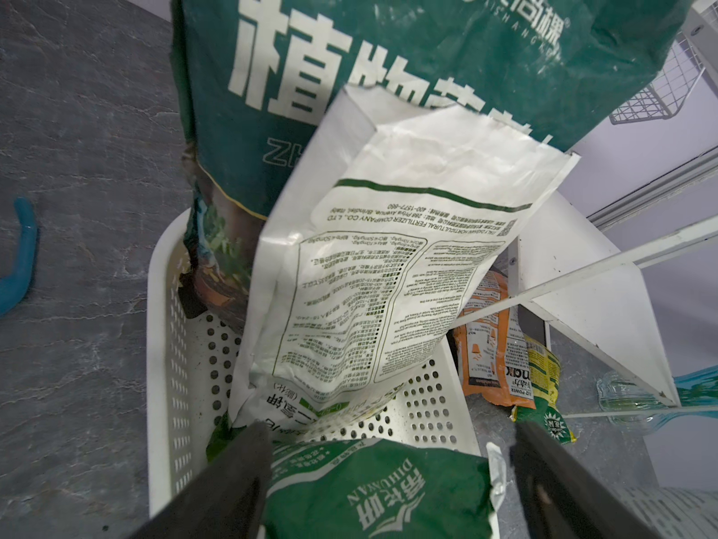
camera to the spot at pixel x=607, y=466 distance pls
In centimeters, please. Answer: Looks like 49.1 centimeters.
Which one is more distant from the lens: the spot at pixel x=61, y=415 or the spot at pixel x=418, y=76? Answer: I'd go with the spot at pixel x=61, y=415.
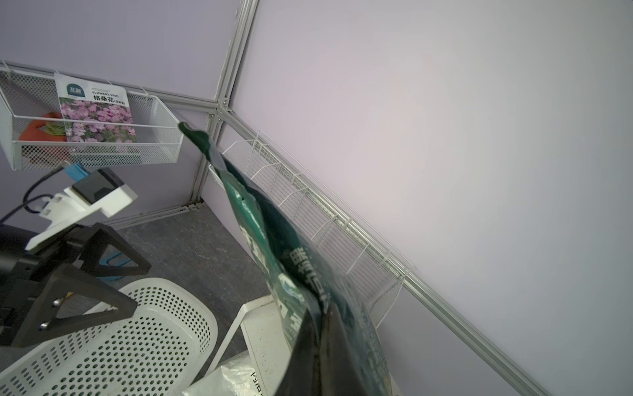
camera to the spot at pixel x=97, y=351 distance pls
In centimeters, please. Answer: Looks like 45.7 centimeters.
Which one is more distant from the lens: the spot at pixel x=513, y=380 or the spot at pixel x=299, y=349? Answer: I'd go with the spot at pixel x=513, y=380.
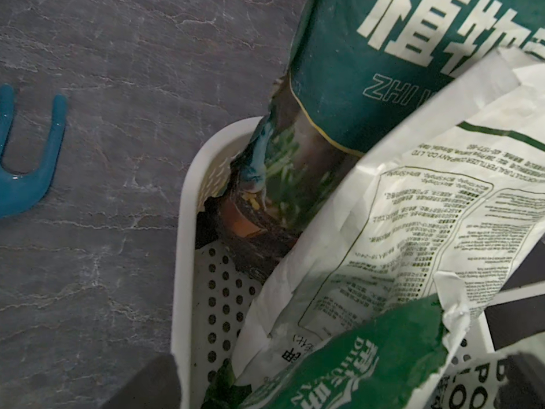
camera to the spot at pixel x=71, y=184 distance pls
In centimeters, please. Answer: Looks like 31.8 centimeters.
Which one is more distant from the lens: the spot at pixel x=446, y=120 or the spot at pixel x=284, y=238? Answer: I'd go with the spot at pixel x=284, y=238.
